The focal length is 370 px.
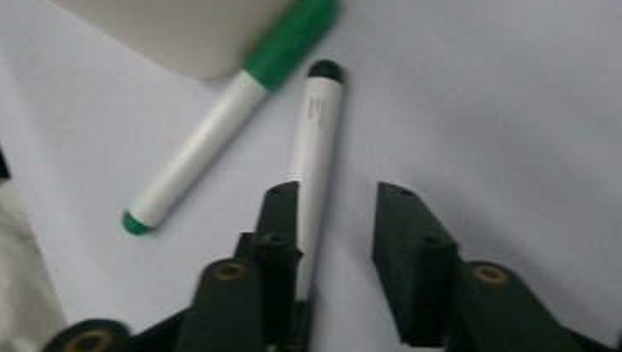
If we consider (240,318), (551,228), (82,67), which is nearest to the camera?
(240,318)

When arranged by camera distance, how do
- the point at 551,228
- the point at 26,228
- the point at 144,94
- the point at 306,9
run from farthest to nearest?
the point at 26,228 → the point at 144,94 → the point at 306,9 → the point at 551,228

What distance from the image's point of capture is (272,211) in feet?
0.284

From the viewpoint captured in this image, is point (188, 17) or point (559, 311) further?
point (188, 17)

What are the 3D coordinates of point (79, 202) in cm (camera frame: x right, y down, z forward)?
(-12.6, 1.4, 19.7)

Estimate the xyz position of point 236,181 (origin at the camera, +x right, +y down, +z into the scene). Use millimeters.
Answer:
(-33, 3, 161)

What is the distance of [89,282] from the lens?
0.183m

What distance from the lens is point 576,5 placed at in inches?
4.94

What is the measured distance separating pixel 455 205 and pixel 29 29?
0.966 feet

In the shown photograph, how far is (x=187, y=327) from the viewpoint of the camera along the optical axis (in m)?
0.054

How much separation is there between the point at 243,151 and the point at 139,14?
0.065 m

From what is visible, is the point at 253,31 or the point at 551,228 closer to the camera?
the point at 551,228

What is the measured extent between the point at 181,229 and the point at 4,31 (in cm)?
22.9

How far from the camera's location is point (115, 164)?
19.3cm

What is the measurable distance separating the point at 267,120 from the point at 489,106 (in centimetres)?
8.7

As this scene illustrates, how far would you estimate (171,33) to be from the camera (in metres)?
0.134

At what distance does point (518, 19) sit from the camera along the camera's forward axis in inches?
5.18

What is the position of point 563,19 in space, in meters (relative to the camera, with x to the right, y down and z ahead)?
(0.084, -0.052, 0.126)

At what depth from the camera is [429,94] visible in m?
0.138

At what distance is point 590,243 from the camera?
110 mm

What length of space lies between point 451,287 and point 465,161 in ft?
0.224

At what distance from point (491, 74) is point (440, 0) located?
3.6 cm

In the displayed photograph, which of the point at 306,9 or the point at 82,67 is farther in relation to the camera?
the point at 82,67
